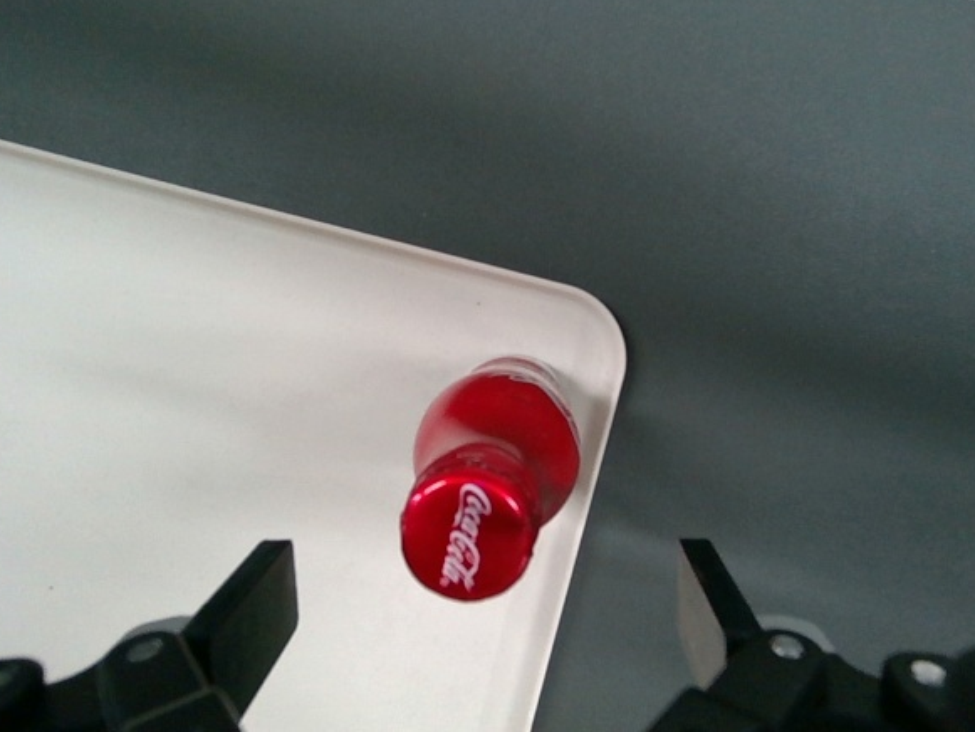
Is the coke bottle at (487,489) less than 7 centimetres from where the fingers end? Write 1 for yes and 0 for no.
1
